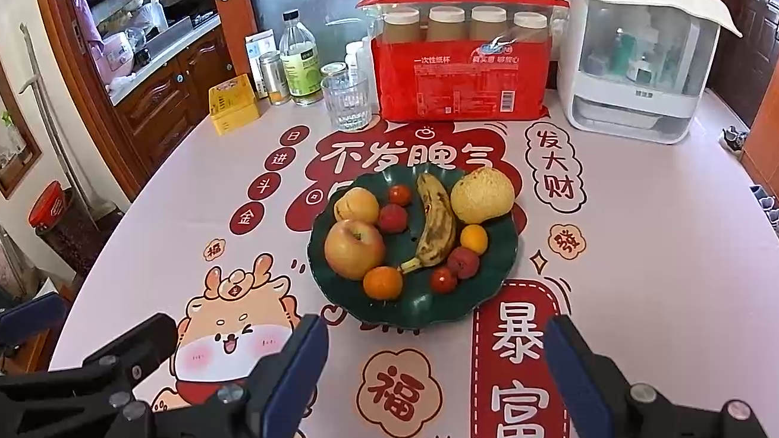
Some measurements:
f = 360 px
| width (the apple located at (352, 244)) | 6.3 cm. |
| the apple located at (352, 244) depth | 36.1 cm. |
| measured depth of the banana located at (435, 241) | 38.8 cm. |
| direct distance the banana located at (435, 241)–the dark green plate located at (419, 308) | 7.3 cm. |
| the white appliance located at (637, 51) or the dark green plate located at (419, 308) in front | The dark green plate. |
